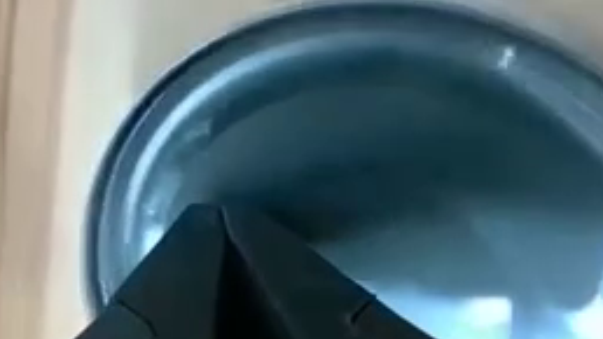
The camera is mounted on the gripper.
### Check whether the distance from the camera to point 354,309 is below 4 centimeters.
no

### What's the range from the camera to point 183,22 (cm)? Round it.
I'd say 13 centimeters.

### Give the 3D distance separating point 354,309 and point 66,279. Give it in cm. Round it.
~9 centimeters

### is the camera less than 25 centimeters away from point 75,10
yes

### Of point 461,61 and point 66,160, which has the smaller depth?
The nearer one is point 461,61.

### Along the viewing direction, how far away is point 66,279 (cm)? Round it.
The camera is 15 centimeters from point 66,279.

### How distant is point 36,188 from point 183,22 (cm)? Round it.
My estimate is 5 centimeters.

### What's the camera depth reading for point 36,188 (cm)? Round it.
15 centimeters or so.

